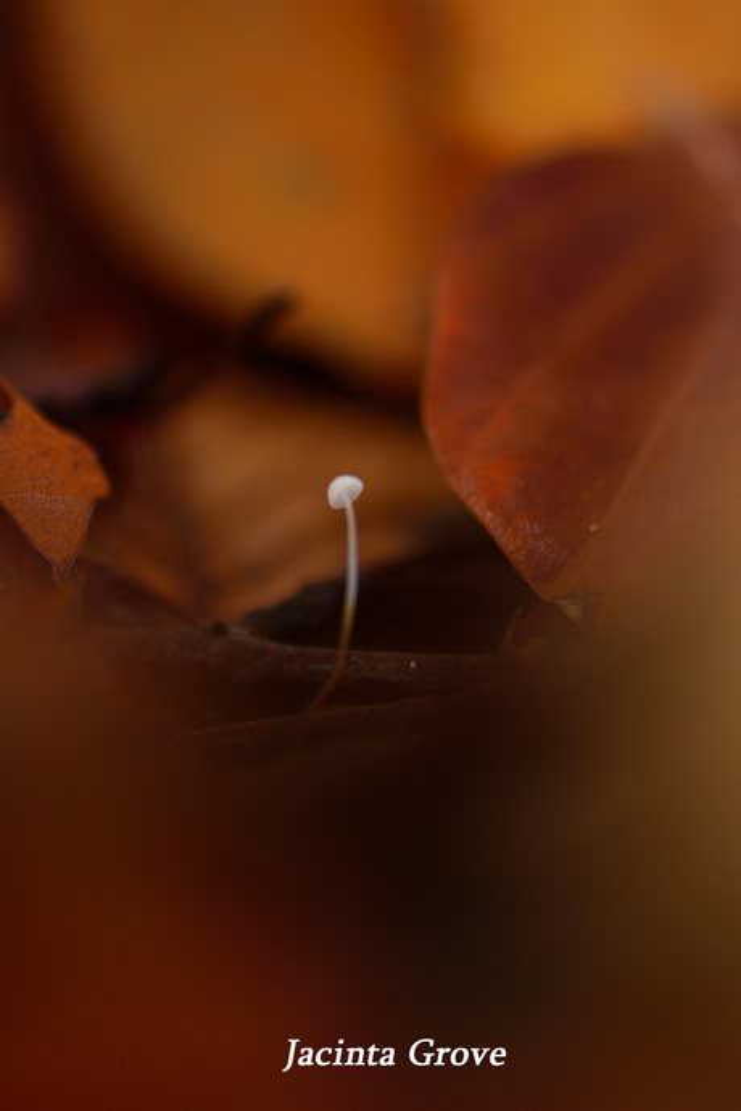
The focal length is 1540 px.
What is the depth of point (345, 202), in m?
0.209
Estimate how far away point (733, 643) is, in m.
0.151
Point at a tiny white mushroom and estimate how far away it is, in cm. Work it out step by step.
Location: (343, 501)
Endpoints: (314, 709), (350, 475)
Size in pixels = sqrt((350 - 314)**2 + (709 - 475)**2) = 237 px
Actual size ~ 2.5 cm
Distance from the camera = focal length * actual size / size in pixels = 1540 * 2.5 / 237 = 16.2 cm
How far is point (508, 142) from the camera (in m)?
0.202
